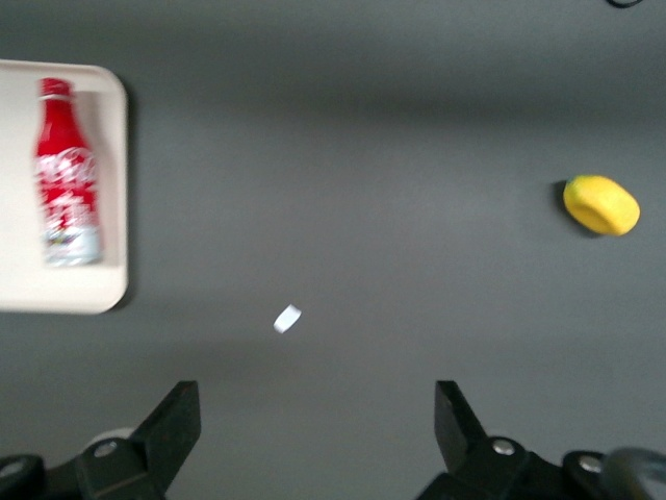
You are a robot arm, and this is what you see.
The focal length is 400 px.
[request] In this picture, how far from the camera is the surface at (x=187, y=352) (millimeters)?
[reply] 464 mm
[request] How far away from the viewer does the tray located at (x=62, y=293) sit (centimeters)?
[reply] 45.1 cm
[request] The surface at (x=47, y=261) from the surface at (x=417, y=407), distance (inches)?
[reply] 17.6 in
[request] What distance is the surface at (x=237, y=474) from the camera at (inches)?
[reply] 18.8 in
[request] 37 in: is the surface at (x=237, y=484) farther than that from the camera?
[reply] No
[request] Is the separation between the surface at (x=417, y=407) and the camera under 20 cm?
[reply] No
